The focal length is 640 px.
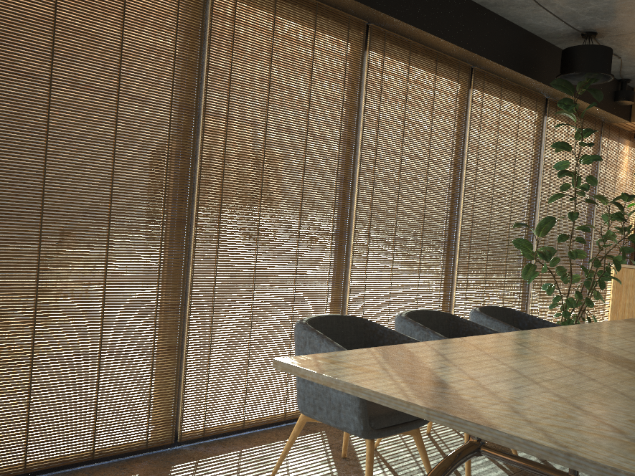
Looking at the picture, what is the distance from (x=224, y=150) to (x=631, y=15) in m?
3.86

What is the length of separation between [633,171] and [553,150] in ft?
7.68

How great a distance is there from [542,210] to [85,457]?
5398 millimetres

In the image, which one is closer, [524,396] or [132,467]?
[524,396]

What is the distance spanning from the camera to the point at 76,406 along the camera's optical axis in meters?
3.52

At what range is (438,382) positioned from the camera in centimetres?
234

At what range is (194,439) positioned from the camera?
4.12 meters

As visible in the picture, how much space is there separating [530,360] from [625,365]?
478 millimetres

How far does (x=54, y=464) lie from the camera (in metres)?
3.46

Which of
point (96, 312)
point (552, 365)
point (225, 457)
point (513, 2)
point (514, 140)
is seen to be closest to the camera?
point (552, 365)

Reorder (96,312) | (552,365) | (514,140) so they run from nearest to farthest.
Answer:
(552,365) → (96,312) → (514,140)

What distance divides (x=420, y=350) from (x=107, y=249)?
6.02ft

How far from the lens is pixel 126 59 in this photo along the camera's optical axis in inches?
141

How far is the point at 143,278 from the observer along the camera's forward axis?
375 cm

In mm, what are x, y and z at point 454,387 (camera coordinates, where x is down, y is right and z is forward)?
(535, 490, 2278)

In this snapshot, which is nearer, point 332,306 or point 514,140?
point 332,306

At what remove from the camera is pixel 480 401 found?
212cm

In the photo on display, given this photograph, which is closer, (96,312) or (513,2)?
(96,312)

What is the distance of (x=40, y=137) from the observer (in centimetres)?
329

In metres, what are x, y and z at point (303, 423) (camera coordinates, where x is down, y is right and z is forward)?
(1.06, -0.08, 3.63)

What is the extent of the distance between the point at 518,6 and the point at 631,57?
200 centimetres

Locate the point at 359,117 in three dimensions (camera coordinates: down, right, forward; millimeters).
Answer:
(-940, 330, 4988)

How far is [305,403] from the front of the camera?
349 centimetres
